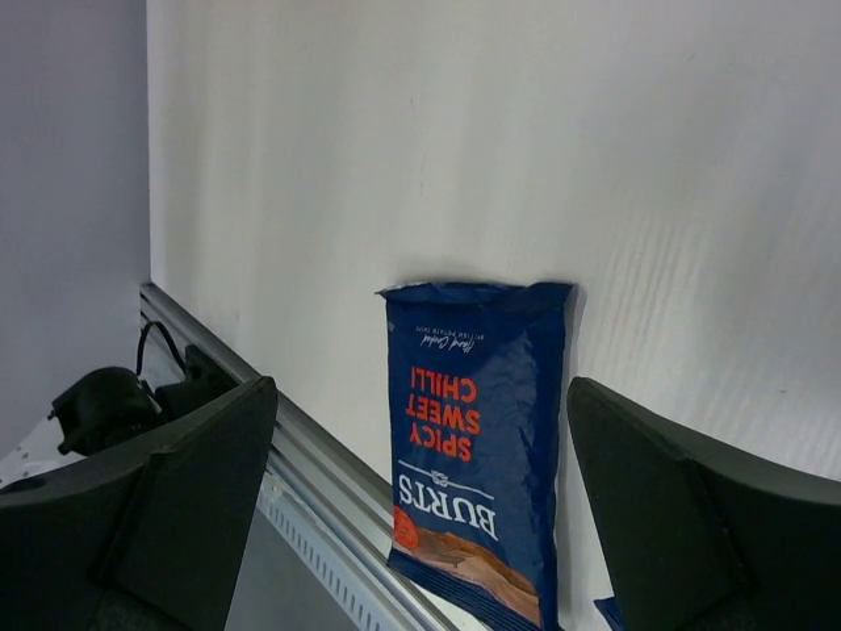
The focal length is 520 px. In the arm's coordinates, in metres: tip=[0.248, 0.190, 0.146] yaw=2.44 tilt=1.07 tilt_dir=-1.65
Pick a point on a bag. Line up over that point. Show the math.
Bag: pixel (475, 347)
Spot straight below the gripper: (623, 346)
Error right in the picture: about -0.075 m
Error up in the picture: about -0.006 m
Picture right, in the arm's axes = (cos(yaw), sin(yaw)) = (cos(2.44), sin(2.44)) = (-0.764, 0.645)
Picture up, in the arm's axes = (-sin(yaw), cos(yaw)) = (-0.645, -0.764)
Move = error right * picture right + error up * picture up = -0.075 * (-0.764, 0.645) + (-0.006) * (-0.645, -0.764) = (0.061, -0.044) m
New position = tip + move = (0.248, 0.190) + (0.061, -0.044) = (0.309, 0.146) m
Distance to move = sqrt(0.061^2 + (-0.044)^2) = 0.075 m
Already lined up (within 0.02 m)? 0.075 >= 0.02, so no
